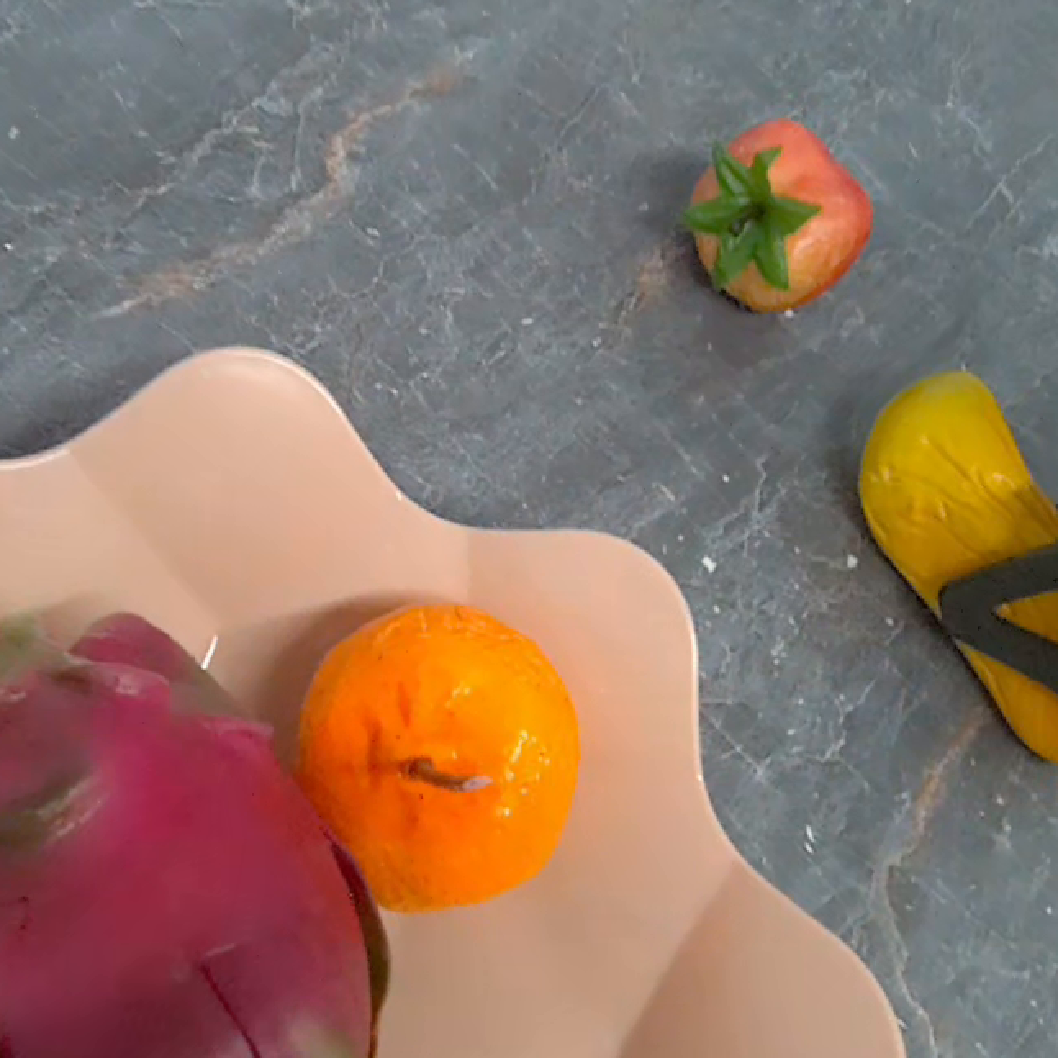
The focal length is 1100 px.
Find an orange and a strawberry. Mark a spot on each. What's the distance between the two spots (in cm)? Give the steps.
Orange: at (438, 755), depth ≈ 21.0 cm
Strawberry: at (777, 230), depth ≈ 34.6 cm
Difference in the image plane ≈ 17.5 cm
Depth difference = 34.6 − 21.0 = 13.6 cm
Straight-line distance = √(difference in the image plane² + depth difference²) = √(17.5² + 13.6²) = 22.2 cm
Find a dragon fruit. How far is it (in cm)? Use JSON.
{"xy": [100, 898], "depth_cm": 15.6}
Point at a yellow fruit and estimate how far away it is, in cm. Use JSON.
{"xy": [952, 497], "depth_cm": 32.6}
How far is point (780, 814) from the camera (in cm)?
30.3
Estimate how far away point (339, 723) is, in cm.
21.6
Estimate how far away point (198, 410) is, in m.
0.232
